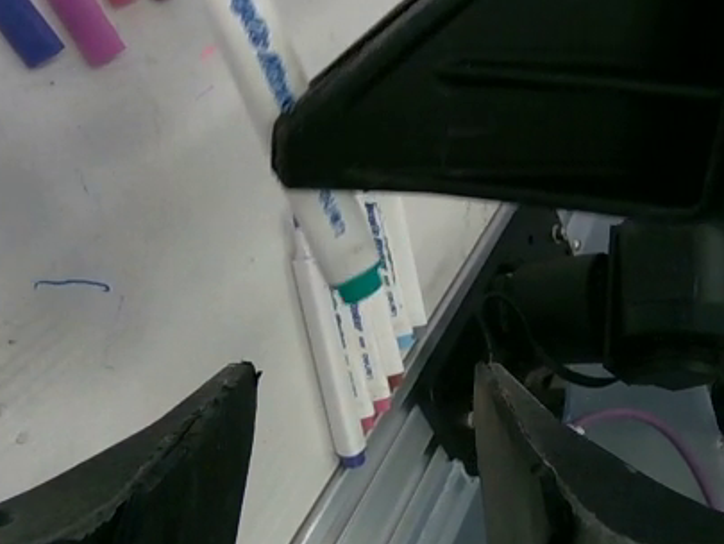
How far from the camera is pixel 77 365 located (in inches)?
8.77

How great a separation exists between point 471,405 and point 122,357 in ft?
0.646

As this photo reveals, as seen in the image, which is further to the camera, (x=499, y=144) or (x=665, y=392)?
(x=665, y=392)

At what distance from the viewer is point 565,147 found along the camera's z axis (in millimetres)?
129

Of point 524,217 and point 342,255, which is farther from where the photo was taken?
point 524,217

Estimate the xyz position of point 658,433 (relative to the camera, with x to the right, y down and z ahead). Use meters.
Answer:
(0.273, 0.149, 0.622)

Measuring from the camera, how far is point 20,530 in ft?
0.226

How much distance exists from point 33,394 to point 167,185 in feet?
0.273

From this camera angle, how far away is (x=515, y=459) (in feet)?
0.316

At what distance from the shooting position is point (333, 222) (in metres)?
0.140

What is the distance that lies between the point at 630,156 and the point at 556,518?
0.079 m

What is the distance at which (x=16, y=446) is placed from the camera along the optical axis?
207 millimetres

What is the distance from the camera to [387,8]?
36.7 cm

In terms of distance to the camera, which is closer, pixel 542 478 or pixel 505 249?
pixel 542 478

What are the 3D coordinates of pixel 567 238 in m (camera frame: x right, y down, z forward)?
(0.151, -0.024, 0.501)

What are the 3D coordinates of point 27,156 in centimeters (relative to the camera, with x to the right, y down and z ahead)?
(-10.1, -3.5, 21.6)

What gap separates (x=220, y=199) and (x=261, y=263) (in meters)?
0.031

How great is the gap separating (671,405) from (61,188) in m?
0.604

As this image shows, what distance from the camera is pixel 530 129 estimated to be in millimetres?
128

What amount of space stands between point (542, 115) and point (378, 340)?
0.678 ft

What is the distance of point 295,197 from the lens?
13.9 cm

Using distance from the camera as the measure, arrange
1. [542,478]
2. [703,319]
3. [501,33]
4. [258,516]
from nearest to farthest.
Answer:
[542,478]
[501,33]
[258,516]
[703,319]

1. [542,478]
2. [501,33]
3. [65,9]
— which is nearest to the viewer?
[542,478]
